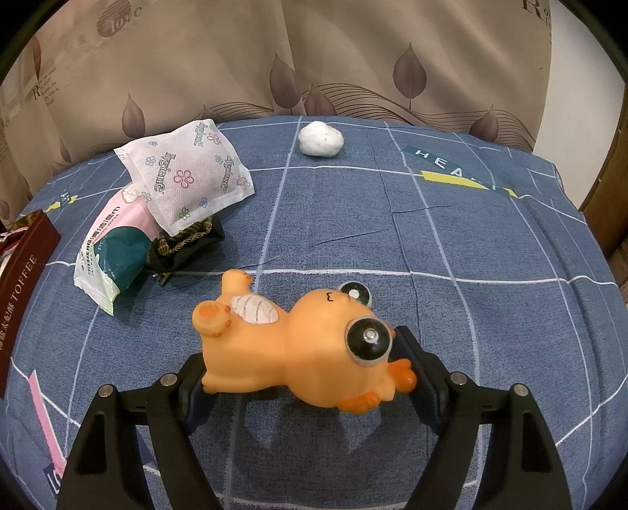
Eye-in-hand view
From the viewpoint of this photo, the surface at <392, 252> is 14 centimeters away.
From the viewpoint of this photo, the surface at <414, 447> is 8 centimeters away.
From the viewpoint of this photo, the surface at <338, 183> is 19 centimeters away.
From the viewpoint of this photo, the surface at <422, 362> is 8 centimeters away.
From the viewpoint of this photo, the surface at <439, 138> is 26 centimeters away.
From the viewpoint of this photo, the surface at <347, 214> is 16 centimeters away.
